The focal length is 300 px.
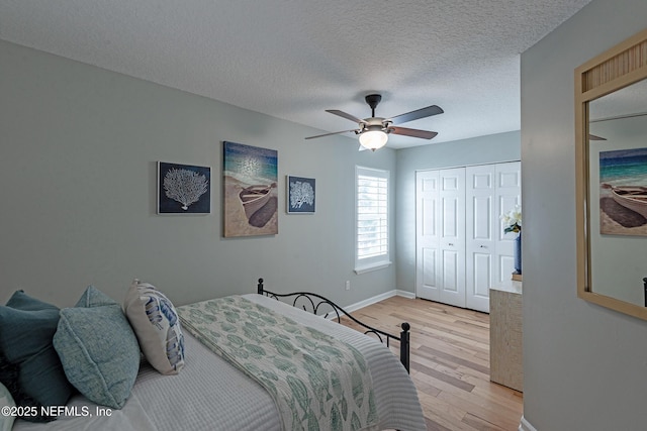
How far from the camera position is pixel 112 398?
1.18 m

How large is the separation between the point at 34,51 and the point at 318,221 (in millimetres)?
2904

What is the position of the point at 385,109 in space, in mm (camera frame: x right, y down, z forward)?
(655, -1117, 3176)

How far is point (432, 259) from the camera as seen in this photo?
4.84 meters

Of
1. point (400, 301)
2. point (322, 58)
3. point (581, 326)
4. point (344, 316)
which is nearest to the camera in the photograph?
point (581, 326)

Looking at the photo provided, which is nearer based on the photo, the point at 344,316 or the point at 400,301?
the point at 344,316

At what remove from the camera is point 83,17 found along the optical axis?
5.53 ft

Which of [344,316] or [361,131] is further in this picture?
[344,316]

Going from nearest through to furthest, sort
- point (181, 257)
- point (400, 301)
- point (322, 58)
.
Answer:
point (322, 58)
point (181, 257)
point (400, 301)

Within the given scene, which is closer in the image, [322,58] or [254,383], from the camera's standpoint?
[254,383]

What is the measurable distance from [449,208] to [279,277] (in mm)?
2826

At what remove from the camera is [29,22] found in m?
1.73

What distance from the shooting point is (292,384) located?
1.37 meters

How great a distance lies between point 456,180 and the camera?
4.55 m

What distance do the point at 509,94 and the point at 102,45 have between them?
325 centimetres

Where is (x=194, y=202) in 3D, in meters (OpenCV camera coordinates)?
(-1.18, -0.12, 2.75)

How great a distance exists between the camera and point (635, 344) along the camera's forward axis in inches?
51.0

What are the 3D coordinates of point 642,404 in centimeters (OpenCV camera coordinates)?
(134, 80, 127)

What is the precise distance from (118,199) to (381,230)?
3646mm

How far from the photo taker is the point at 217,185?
9.61ft

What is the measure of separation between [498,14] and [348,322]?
3.41 m

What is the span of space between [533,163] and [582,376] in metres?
1.23

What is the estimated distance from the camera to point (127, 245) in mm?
2406
